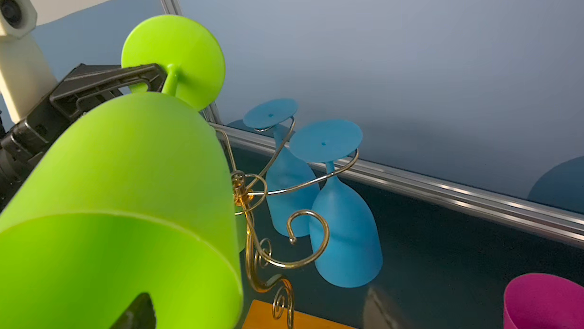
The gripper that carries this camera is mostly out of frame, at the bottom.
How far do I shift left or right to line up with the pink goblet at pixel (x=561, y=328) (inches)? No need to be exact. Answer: right 13 inches
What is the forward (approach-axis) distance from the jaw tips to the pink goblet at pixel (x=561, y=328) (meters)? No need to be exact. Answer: about 0.15 meters
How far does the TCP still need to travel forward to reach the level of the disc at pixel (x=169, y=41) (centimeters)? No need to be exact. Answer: about 17 centimeters
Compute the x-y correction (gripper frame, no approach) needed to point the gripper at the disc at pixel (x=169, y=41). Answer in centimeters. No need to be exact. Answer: left 6 centimeters; up 3 centimeters
